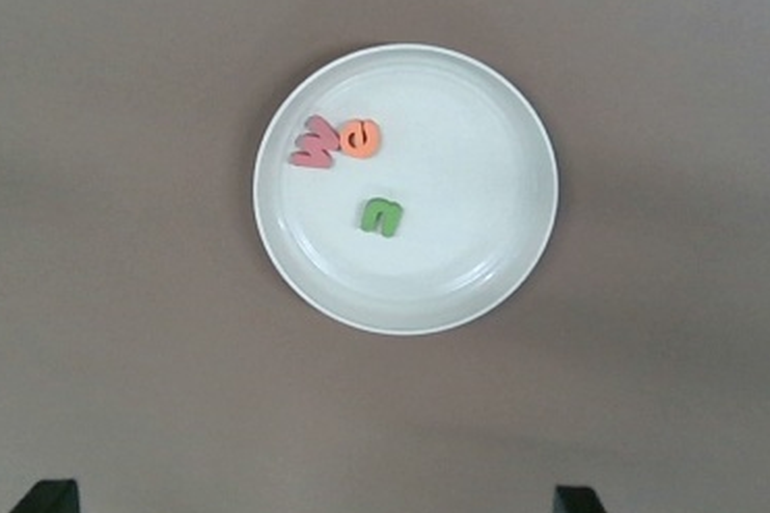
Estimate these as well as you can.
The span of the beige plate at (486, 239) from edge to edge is 0.198m.
